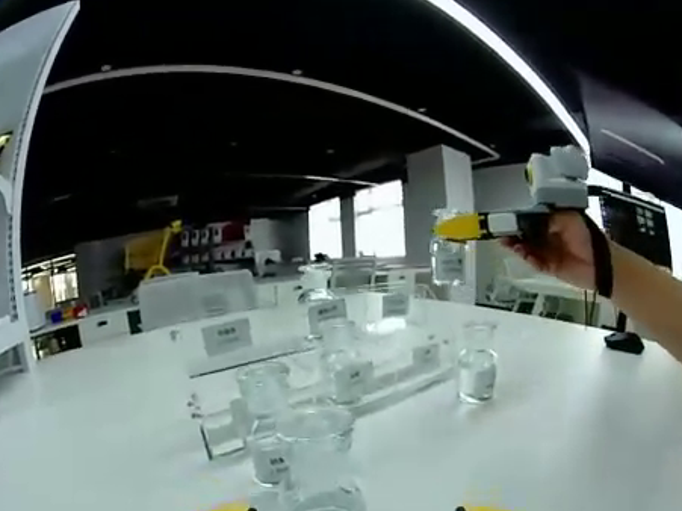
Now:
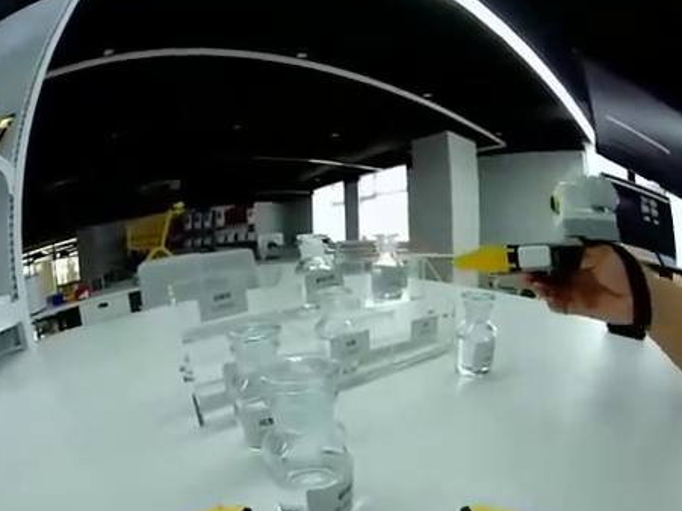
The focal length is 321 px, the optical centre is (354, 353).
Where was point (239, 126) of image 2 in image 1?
[235, 142]
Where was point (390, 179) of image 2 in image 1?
[386, 194]
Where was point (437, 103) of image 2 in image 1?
[431, 117]
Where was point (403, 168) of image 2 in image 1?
[398, 183]
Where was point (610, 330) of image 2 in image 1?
[607, 344]
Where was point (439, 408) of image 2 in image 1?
[443, 438]
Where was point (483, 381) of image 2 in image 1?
[485, 407]
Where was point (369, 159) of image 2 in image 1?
[364, 174]
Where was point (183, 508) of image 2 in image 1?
out of view
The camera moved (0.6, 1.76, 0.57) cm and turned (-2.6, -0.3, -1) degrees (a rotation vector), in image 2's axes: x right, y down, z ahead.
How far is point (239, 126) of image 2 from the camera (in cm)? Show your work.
Match in image 1: (235, 142)
Lens distortion: too large to triangulate
Depth ≈ 323.6 cm
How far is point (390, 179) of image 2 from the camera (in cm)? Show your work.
Match in image 1: (386, 194)
Lens distortion: too large to triangulate
Depth ≈ 489.4 cm
